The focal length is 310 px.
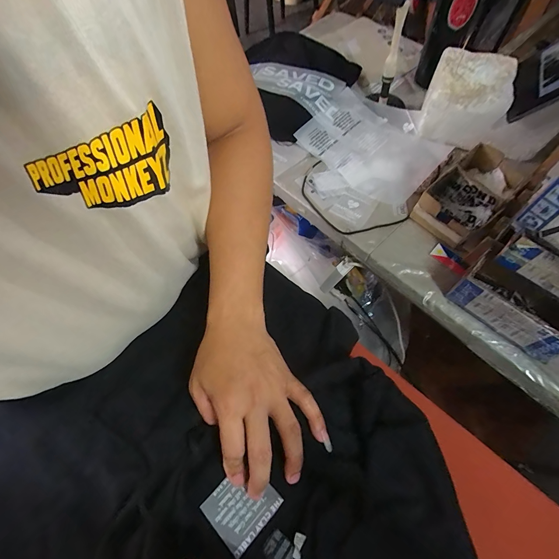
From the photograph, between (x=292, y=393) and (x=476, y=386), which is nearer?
(x=292, y=393)

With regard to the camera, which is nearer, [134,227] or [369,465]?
[134,227]

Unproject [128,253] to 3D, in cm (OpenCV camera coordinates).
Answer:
(-12.2, -2.1, 25.0)

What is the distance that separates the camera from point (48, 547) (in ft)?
0.91

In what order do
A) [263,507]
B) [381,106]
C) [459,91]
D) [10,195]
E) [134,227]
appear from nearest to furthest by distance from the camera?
[10,195]
[134,227]
[263,507]
[459,91]
[381,106]

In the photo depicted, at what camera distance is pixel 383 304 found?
790mm

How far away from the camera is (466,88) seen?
1.878 ft

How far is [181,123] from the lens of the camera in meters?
0.23

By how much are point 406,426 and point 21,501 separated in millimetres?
374

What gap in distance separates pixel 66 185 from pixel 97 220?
33mm

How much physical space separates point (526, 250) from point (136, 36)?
457 mm

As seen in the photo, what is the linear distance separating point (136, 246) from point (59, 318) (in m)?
0.08

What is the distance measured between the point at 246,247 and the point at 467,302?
14.61 inches

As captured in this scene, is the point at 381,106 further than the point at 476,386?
No

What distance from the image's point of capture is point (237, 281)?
30.6 centimetres

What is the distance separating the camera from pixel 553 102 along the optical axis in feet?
1.65

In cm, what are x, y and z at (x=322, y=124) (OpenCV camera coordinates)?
(9.6, -34.5, 68.8)

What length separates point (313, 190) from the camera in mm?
629

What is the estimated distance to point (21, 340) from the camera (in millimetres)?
225

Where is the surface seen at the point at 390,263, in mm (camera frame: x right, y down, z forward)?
(194, -28, 542)

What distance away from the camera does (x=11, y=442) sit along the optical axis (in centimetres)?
33.2

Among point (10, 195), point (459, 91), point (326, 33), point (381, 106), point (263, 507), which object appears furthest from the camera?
point (326, 33)

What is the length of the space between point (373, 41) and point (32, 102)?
1053 mm
